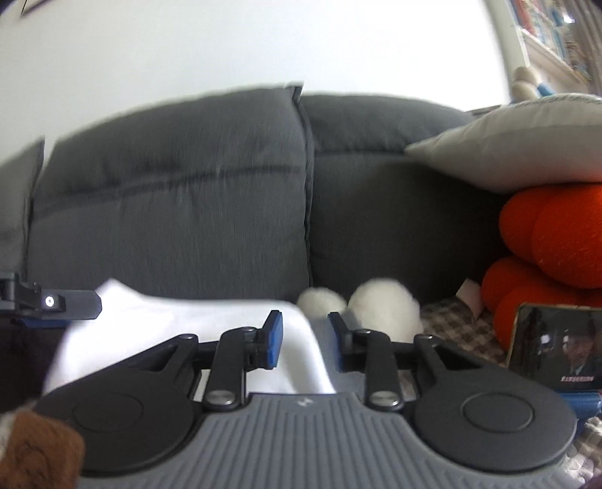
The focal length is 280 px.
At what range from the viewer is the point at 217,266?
36.3 cm

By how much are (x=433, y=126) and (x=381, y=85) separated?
245mm

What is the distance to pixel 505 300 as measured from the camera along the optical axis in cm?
29.1

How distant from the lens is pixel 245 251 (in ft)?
1.232

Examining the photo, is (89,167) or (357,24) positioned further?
(357,24)

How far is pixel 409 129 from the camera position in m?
0.470

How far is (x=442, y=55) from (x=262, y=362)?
994 millimetres

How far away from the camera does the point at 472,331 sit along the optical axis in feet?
1.118

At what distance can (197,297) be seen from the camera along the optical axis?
1.144 ft

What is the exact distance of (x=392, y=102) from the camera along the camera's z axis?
502mm

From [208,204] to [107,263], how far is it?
0.184 meters

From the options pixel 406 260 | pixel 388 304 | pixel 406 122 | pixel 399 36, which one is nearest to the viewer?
pixel 388 304

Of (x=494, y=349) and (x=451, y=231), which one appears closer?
(x=494, y=349)

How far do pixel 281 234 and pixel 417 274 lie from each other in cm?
22.2

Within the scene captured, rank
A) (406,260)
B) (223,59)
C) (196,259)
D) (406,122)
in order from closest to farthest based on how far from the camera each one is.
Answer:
(196,259) < (406,260) < (406,122) < (223,59)

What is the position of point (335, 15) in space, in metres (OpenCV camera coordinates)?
(0.089, -0.640, 0.559)

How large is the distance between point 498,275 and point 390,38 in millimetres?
703

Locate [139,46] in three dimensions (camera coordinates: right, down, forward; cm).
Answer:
(-40.9, -51.3, 47.0)

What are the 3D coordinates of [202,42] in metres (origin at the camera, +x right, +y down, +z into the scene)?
(-0.243, -0.507, 0.509)

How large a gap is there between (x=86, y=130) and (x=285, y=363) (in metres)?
0.619

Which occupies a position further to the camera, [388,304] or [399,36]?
[399,36]

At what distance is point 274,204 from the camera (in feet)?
1.306

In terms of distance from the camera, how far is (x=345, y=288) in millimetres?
424
